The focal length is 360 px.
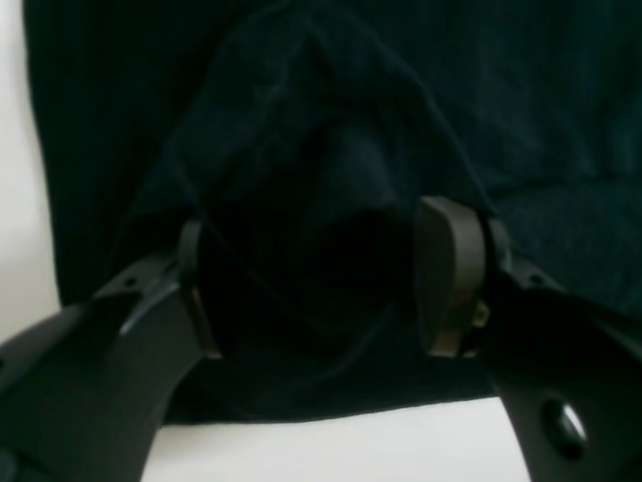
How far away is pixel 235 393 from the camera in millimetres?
121

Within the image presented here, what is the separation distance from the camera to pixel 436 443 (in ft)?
0.49

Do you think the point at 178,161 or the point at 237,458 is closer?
the point at 178,161

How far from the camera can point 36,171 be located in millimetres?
133

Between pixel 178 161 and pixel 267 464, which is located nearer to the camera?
pixel 178 161

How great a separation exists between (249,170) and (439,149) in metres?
0.06

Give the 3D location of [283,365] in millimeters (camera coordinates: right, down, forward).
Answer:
(-12, 42, 122)

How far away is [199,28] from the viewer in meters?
0.12

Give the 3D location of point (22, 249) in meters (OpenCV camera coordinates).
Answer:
(-0.107, 0.003, 0.136)

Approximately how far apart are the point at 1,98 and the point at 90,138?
0.04 meters

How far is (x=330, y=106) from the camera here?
0.12 metres

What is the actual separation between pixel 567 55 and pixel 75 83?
17.3cm

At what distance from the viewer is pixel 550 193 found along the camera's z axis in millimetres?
127

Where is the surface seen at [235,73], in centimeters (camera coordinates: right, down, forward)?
(-2.5, -5.0, 11.0)

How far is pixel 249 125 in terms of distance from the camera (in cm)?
11.2

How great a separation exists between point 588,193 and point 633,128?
2.8 cm

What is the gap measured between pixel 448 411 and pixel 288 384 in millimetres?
71

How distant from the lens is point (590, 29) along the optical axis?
0.450 ft

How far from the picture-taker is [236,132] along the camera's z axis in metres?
0.11

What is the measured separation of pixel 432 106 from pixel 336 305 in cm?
7.4
